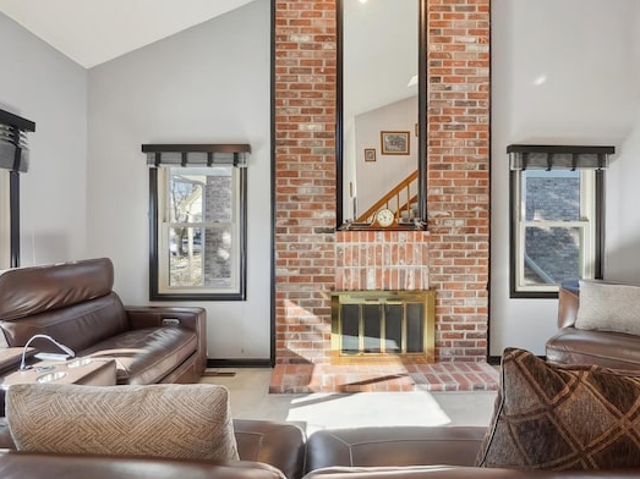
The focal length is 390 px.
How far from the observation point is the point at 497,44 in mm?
3410

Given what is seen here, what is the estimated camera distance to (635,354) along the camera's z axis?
7.63 feet

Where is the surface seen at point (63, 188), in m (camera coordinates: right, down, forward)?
(-2.06, -0.41, 3.19)

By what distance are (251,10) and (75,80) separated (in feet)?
5.23

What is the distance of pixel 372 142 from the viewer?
3473 millimetres

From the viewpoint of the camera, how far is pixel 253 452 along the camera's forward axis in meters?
1.17

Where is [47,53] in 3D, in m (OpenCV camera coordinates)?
(-2.04, -1.40, 2.97)

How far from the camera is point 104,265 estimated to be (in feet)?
9.95

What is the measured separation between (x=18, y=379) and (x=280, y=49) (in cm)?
291

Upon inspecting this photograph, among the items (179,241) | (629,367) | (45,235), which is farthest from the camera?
(179,241)

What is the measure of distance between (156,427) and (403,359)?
111 inches

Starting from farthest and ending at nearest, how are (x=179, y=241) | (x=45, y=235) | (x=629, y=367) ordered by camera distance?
(x=179, y=241) > (x=45, y=235) > (x=629, y=367)

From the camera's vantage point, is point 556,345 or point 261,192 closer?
point 556,345

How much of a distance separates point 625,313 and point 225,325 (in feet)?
10.0

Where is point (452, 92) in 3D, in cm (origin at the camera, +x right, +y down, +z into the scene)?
(115, -128, 336)

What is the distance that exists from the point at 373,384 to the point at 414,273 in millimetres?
987

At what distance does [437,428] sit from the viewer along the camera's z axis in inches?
53.8

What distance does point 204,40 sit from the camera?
3.43 m

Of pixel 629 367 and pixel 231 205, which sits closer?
pixel 629 367

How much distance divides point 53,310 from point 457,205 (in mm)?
3087

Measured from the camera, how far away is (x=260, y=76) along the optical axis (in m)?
3.42

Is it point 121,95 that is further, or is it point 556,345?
point 121,95

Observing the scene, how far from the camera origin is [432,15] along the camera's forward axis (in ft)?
11.0
